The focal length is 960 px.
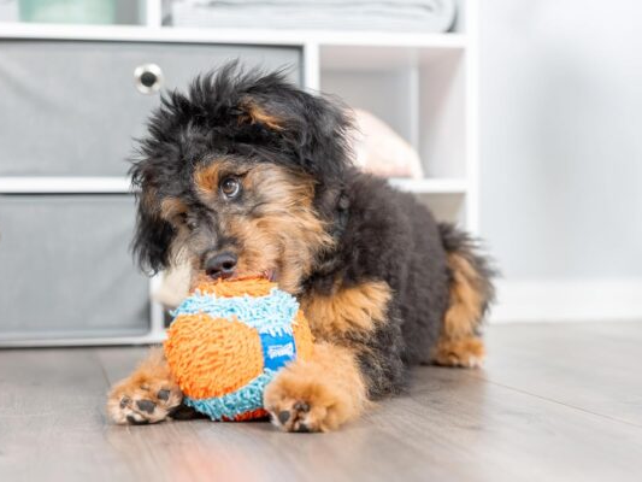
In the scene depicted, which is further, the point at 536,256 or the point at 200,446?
the point at 536,256

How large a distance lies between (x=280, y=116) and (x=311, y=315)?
43 centimetres

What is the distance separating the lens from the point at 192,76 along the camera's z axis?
3.20 meters

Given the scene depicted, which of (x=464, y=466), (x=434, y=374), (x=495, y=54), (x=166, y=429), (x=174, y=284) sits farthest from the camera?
(x=495, y=54)

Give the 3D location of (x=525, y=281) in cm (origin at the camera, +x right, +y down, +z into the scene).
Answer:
(85, 17, 401)

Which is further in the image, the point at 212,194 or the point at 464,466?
the point at 212,194

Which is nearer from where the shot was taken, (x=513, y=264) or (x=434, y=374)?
(x=434, y=374)

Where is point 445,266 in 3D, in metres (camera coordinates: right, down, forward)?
(0.34, 0.07, 2.65)

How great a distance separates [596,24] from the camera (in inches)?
160

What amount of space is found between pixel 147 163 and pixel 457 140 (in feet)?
5.52

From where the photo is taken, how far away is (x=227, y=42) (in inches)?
127

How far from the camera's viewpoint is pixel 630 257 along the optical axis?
164 inches

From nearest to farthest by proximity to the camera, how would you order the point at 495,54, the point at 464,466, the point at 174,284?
the point at 464,466, the point at 174,284, the point at 495,54

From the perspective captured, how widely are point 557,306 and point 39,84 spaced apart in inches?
87.9

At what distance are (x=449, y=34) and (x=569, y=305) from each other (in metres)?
1.30

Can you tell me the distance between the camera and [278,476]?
1.39 m

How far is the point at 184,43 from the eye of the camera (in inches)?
126

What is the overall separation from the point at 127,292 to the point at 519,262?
1.70 metres

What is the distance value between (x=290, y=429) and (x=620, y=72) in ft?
9.79

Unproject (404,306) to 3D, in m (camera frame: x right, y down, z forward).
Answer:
(0.19, 0.15, 2.19)

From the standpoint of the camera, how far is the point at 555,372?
249 centimetres

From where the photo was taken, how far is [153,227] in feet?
7.30

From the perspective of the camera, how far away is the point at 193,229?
203cm
